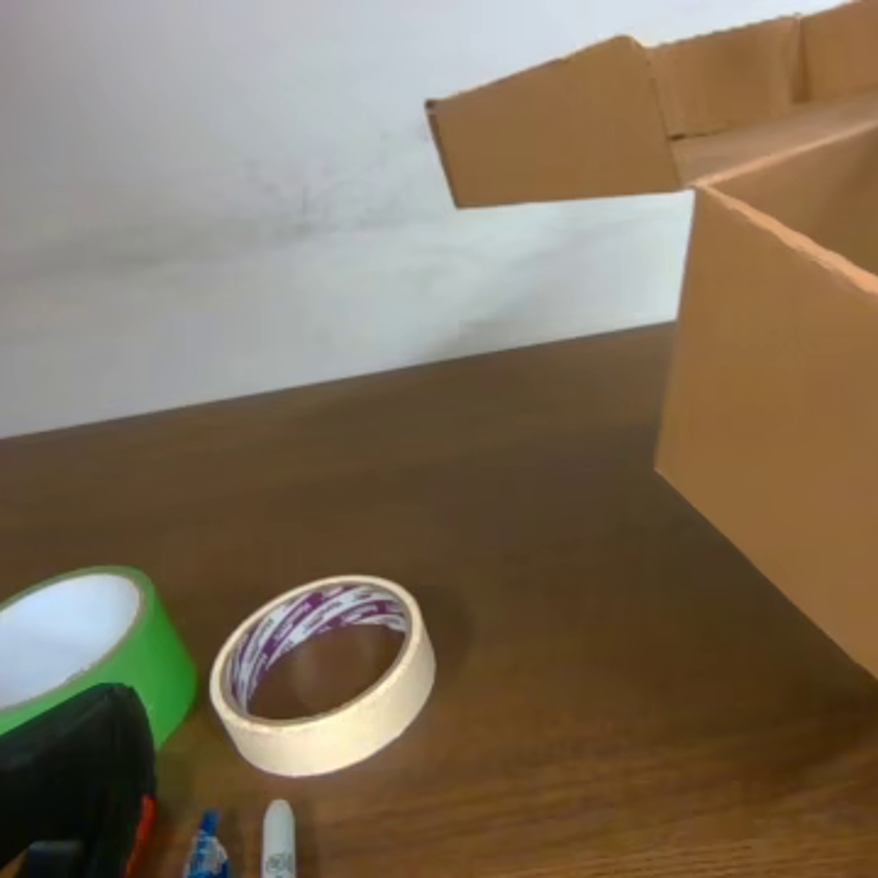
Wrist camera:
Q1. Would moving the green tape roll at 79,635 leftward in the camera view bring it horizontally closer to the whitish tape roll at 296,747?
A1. no

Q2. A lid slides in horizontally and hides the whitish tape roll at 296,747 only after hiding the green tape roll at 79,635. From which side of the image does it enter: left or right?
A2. left

